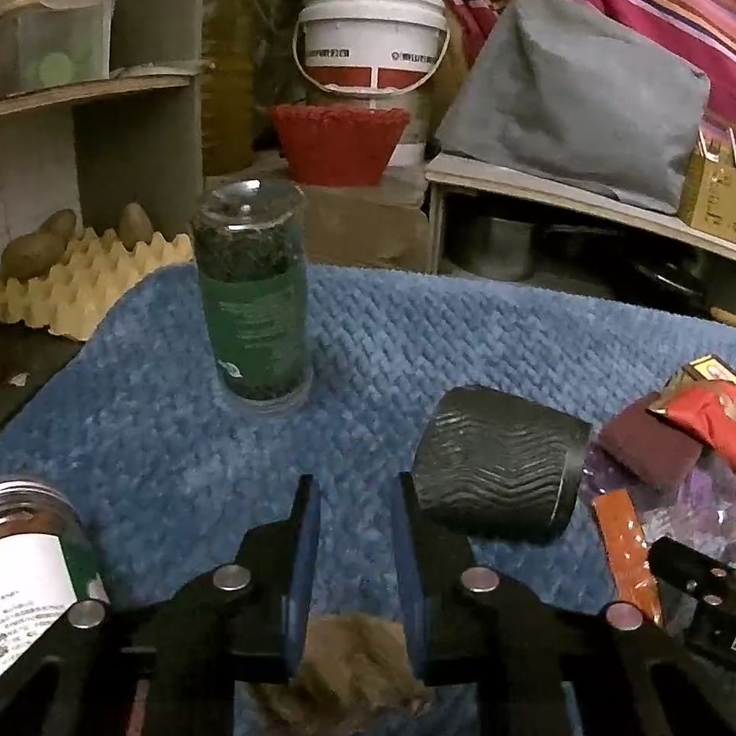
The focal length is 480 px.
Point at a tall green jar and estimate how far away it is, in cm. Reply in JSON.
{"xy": [255, 300], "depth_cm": 21.7}
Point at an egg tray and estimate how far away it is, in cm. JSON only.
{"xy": [86, 284], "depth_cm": 55.8}
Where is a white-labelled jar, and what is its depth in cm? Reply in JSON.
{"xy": [24, 576], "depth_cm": 11.9}
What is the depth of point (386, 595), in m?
0.18
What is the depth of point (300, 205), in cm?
20.7
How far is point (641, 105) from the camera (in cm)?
59.2
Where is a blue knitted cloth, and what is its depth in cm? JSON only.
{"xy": [170, 438], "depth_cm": 25.0}
